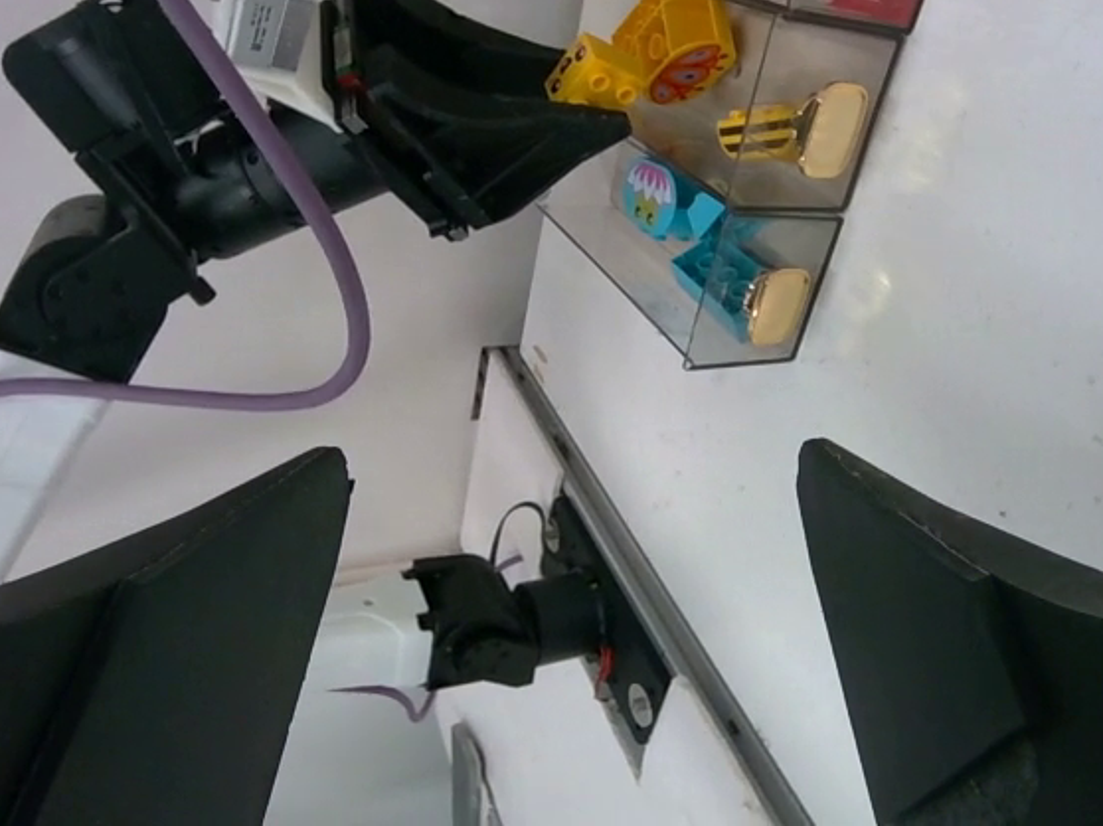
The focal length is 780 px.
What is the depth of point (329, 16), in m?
0.304
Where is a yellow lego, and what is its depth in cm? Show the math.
Pixel: (601, 76)
Edge pixels: (560, 62), (635, 99)
Apparent size = √((635 − 560)² + (99 − 62)²) = 84 px
Real size ≈ 3.7 cm
Distance from the camera = focal length × real size ÷ apparent size = 780 × 3.7 ÷ 84 = 34.4 cm
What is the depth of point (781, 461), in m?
0.411
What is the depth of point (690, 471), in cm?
49.1
